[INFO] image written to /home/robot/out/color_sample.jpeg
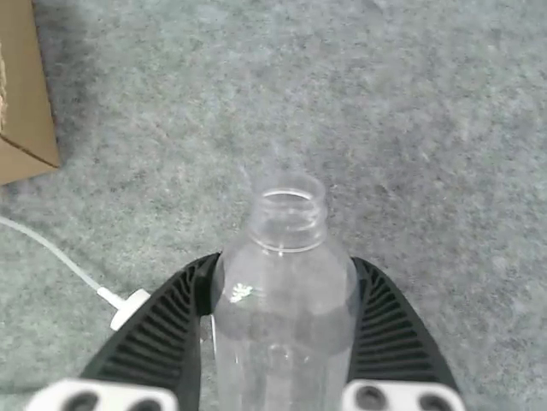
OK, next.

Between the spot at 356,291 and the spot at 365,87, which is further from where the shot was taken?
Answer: the spot at 365,87
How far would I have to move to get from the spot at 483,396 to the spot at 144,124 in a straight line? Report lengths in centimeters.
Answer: roughly 23.6 centimetres
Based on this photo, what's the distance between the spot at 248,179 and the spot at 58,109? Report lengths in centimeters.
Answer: roughly 12.0 centimetres
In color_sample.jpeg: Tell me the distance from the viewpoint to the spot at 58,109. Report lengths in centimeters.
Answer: roughly 22.8 centimetres
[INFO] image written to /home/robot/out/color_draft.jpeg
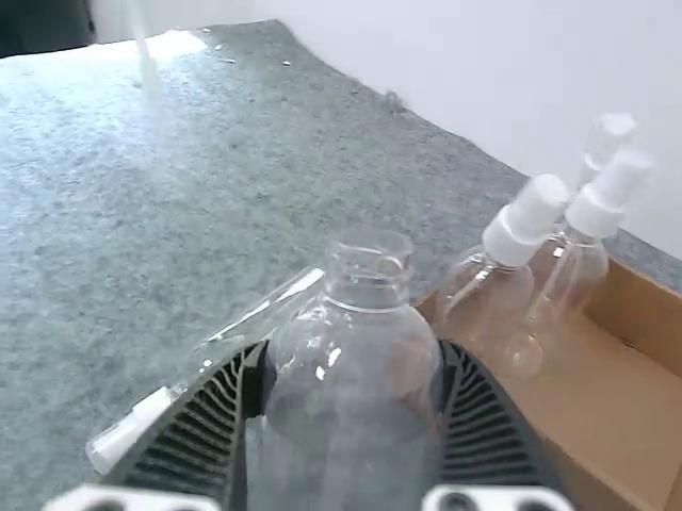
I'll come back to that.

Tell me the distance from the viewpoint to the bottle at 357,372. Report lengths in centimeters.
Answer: roughly 11.0 centimetres
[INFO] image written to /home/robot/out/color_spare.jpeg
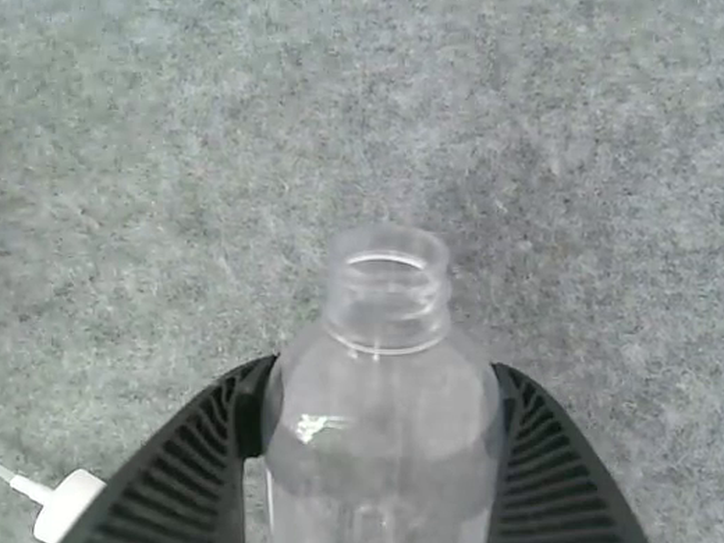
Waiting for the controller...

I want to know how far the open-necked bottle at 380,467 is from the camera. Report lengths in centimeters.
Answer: roughly 11.2 centimetres
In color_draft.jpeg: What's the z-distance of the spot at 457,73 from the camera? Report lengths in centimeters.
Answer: roughly 49.6 centimetres
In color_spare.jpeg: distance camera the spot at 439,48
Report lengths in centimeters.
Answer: roughly 25.2 centimetres
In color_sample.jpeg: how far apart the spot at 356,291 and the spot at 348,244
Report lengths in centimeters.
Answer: roughly 9.7 centimetres
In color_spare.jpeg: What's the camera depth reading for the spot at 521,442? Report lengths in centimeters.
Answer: roughly 10.6 centimetres
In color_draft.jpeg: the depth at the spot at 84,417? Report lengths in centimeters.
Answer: roughly 23.4 centimetres
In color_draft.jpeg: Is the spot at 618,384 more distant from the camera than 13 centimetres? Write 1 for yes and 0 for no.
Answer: 1
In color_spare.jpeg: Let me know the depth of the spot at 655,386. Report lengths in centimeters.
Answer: roughly 21.7 centimetres
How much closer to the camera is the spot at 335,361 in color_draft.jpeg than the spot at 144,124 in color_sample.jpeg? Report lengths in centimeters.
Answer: 11.6 centimetres
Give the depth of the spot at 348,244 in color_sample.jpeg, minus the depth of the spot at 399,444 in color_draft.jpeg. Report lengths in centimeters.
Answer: 9.8 centimetres
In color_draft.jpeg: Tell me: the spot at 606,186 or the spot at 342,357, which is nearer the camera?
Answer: the spot at 342,357
